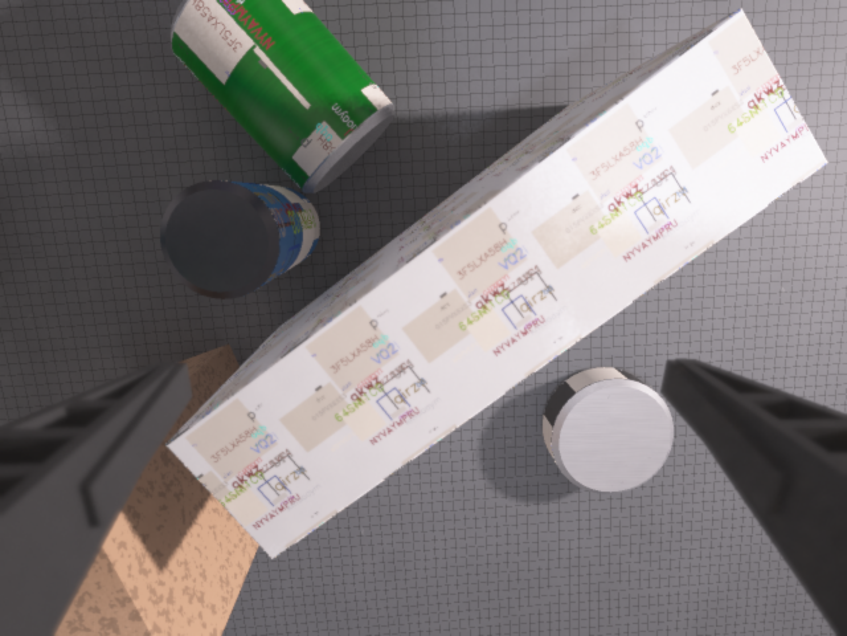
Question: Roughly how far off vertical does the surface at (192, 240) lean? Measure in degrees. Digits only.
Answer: 90

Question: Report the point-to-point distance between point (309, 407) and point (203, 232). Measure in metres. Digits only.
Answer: 0.099

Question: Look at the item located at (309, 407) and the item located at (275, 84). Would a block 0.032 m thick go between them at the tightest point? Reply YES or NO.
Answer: YES.

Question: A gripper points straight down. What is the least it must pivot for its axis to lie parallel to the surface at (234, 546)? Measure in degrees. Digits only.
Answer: 0

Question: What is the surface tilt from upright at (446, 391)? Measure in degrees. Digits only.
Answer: 90

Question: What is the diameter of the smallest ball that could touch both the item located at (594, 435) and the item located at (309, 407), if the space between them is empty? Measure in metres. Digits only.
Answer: 0.094

